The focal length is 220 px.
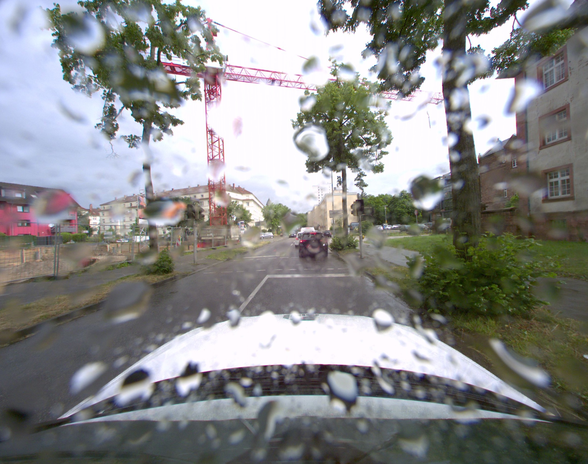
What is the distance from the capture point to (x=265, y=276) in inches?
303

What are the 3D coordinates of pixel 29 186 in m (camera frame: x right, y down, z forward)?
(-59.28, -9.58, 48.60)

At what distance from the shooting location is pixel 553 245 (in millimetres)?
9690

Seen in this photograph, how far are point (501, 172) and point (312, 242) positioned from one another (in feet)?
200

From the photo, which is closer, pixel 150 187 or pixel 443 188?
pixel 150 187

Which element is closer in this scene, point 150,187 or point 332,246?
point 150,187

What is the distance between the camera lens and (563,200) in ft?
41.7

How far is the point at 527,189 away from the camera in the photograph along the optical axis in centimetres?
1472

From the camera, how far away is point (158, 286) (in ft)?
23.6

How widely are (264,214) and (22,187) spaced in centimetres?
5444

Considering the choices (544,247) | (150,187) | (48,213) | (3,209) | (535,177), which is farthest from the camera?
(48,213)

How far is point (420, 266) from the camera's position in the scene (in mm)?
3947

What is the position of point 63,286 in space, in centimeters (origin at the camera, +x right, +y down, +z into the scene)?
(-705, 167, 661)

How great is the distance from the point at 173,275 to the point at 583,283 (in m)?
11.3

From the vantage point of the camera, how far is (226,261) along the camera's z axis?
1340cm

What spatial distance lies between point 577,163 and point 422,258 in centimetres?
1589

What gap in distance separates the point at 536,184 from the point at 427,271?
16664 millimetres

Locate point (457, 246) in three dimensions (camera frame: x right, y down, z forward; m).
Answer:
(2.90, 0.29, 3.99)

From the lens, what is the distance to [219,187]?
34211mm

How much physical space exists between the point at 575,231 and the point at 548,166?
4.09 m

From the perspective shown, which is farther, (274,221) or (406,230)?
(274,221)

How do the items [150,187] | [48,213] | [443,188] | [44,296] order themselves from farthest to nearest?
[443,188]
[48,213]
[150,187]
[44,296]

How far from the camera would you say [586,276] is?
16.1 feet
